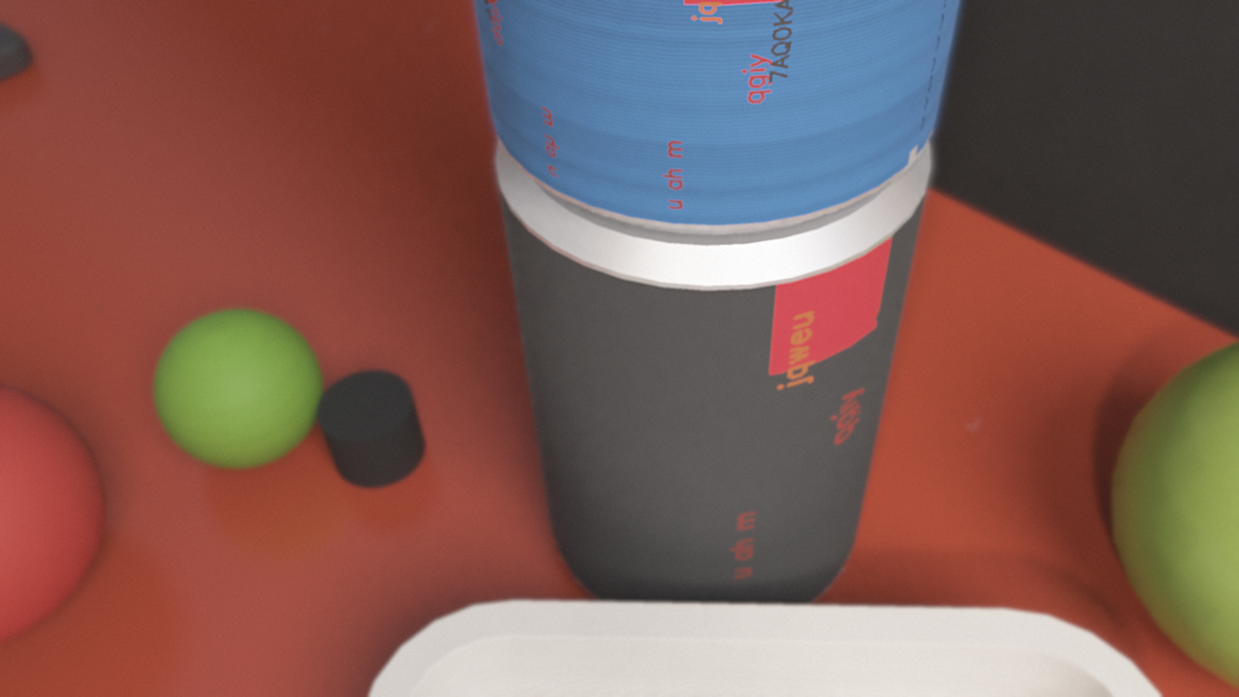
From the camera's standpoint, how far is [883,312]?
0.18m

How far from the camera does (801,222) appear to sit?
159mm

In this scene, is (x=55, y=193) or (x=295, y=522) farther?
(x=55, y=193)

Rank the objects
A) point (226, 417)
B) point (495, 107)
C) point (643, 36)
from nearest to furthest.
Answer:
point (643, 36), point (495, 107), point (226, 417)

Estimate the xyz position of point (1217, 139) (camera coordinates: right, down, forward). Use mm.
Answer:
(244, -85, 432)

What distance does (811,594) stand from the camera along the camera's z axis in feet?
0.75

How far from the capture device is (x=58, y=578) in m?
0.22

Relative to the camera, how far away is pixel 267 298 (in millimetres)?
318

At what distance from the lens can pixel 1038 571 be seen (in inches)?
9.49

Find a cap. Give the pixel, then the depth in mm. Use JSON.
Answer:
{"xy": [372, 428], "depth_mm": 255}

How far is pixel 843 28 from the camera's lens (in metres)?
0.13

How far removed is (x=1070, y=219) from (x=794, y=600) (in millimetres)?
349

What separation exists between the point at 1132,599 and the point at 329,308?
0.23 metres

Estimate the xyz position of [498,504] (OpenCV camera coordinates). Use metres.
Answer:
(-0.030, 0.038, 0.261)

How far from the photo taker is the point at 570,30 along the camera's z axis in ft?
0.45

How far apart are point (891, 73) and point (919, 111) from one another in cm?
1.4

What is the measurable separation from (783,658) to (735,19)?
0.398ft

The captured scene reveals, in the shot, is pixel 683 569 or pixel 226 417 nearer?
pixel 683 569
